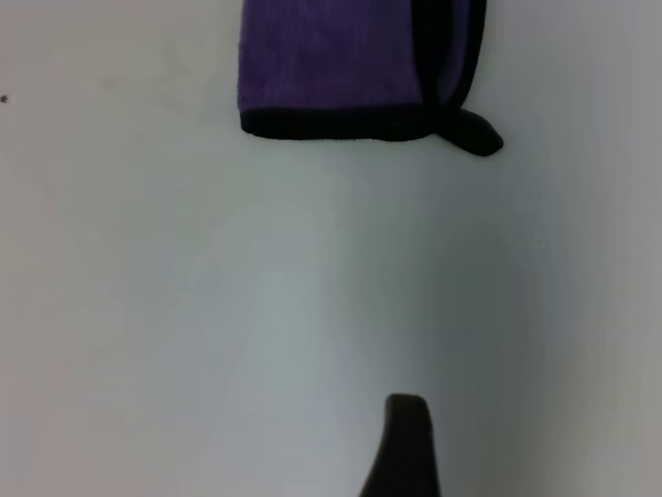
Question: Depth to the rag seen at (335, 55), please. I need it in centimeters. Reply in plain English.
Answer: Estimated at 33.0 cm.

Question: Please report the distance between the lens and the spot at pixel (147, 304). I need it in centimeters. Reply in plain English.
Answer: The spot at pixel (147, 304) sits about 34.1 cm away.

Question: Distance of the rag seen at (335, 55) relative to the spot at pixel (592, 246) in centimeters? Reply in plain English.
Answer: approx 15.9 cm

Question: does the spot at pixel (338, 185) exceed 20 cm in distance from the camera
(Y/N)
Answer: Y

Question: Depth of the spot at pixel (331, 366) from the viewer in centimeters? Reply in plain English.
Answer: Looks like 33.8 cm.

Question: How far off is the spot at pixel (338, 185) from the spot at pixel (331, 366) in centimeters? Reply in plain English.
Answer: Just about 9.2 cm.

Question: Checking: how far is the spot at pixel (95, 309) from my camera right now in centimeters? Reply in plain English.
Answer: Depth: 34.1 cm.

